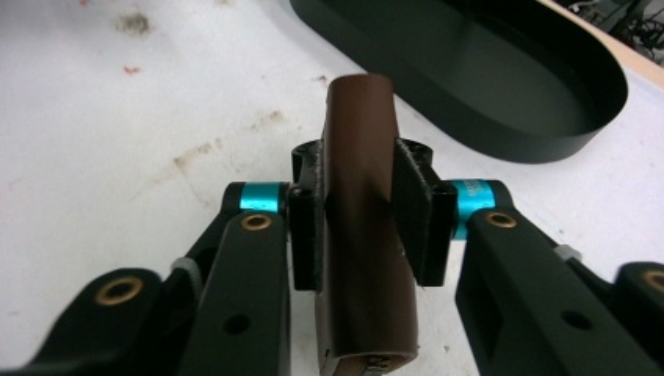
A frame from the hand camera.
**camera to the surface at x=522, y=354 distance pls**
In this image, the depth of the surface at x=522, y=354 is roughly 5.5 centimeters.

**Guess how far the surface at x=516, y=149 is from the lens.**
The camera sees the surface at x=516, y=149 at a depth of 21.9 centimeters.

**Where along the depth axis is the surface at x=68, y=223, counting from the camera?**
The surface at x=68, y=223 sits 17.9 centimeters from the camera.

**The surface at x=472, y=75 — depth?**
The camera sees the surface at x=472, y=75 at a depth of 27.2 centimeters.

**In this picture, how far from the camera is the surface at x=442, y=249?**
Looking through the camera, the surface at x=442, y=249 is about 8.5 centimeters away.

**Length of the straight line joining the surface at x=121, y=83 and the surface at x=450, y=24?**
The Euclidean distance from the surface at x=121, y=83 to the surface at x=450, y=24 measures 27.5 centimeters.

